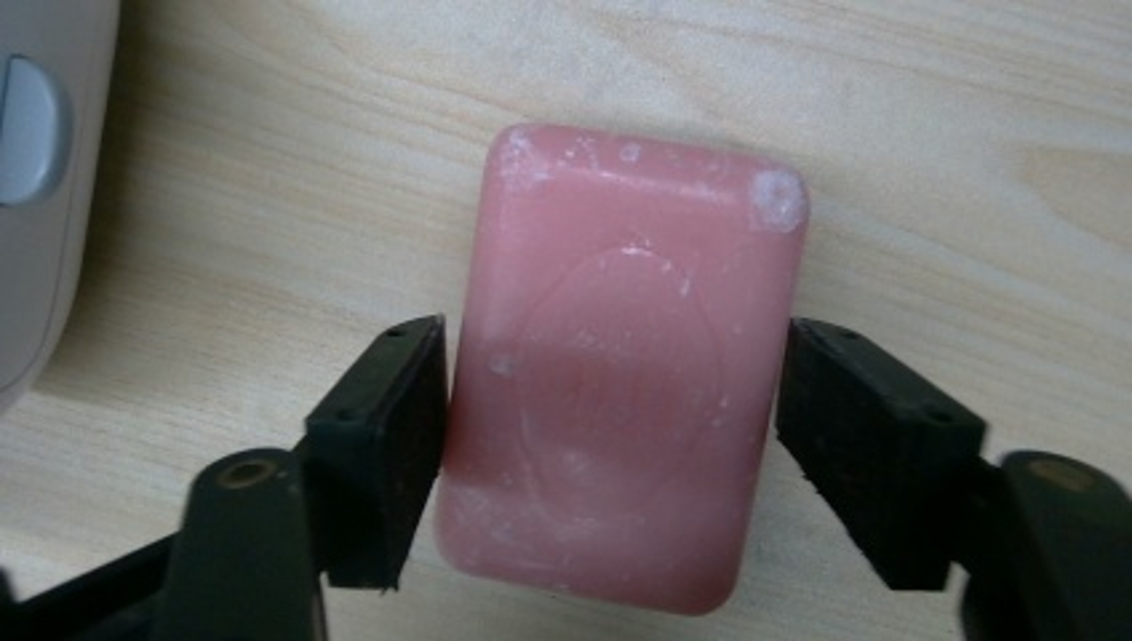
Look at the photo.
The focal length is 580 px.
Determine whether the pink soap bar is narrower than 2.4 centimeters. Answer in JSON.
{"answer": false}
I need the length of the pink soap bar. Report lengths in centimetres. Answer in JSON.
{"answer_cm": 6.7}
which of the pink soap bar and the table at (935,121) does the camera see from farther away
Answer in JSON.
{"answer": "table"}
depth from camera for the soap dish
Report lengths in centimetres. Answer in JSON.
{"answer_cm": 9.2}
